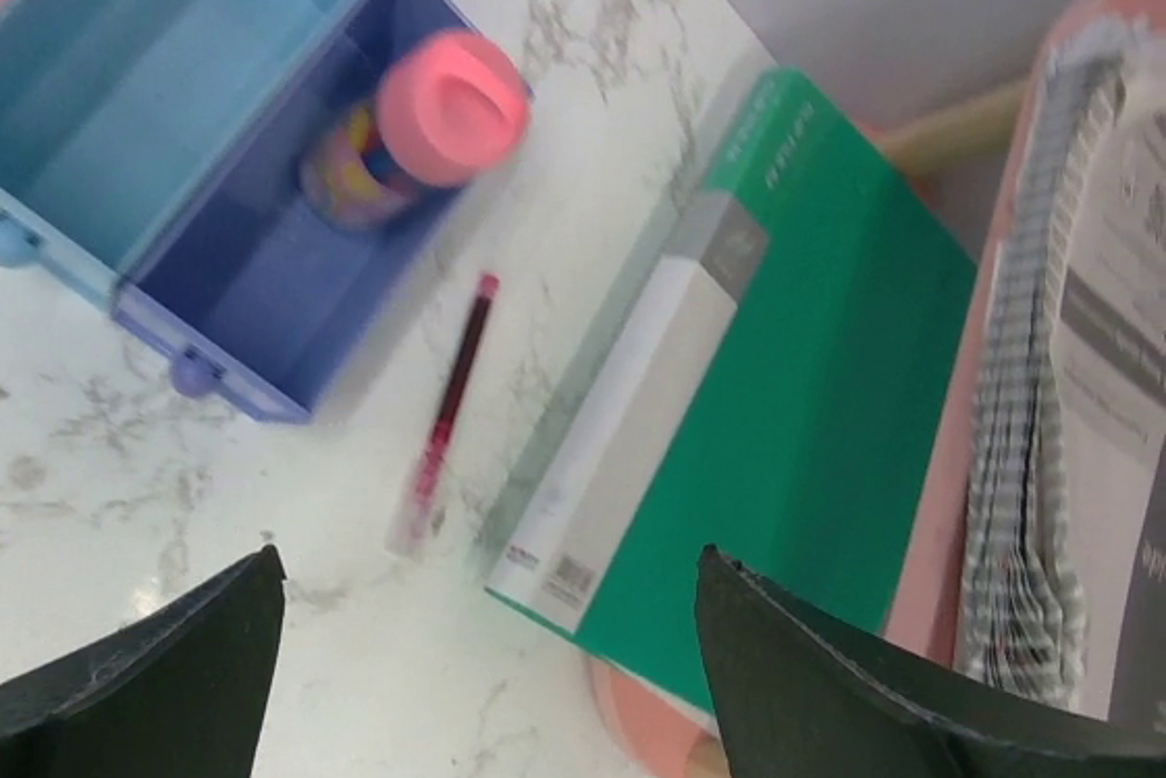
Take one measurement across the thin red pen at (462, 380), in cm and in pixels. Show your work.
Real span ≈ 13.9 cm
Edge pixels: (403, 552), (497, 279)
Span in the image = √((497 - 403)² + (552 - 279)²) = 289 px
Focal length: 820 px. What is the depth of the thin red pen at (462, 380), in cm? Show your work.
Depth = focal length × real span / span in the image = 820 × 13.9 / 289 = 39.4 cm
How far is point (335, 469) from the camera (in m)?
0.369
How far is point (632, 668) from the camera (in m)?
0.402
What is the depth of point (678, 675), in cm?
41.5
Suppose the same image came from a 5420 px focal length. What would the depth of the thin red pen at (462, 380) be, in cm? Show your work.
Depth = focal length × real span / span in the image = 5420 × 13.9 / 289 = 260.7 cm
